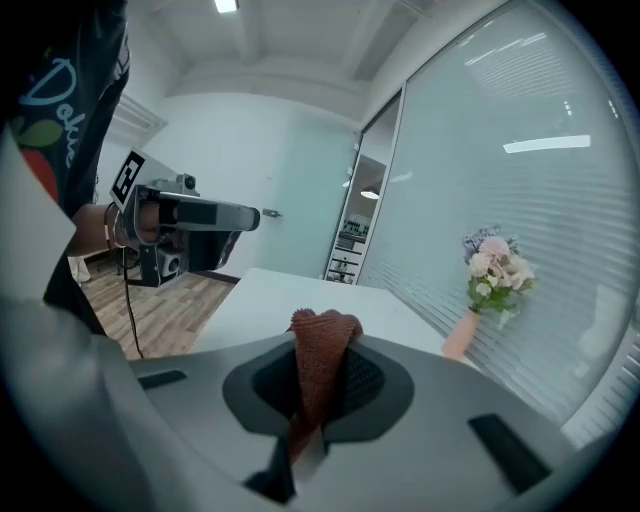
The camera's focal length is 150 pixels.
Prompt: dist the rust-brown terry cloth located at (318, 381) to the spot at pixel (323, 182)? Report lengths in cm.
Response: 186.5

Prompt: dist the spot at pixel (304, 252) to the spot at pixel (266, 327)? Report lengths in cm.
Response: 156.3

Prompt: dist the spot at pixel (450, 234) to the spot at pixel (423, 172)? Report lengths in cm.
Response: 35.4

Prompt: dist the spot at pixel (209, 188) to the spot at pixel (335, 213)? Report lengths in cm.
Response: 156.2

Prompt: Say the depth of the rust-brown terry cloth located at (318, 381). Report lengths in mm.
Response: 78

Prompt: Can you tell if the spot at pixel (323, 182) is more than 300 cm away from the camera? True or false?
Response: False

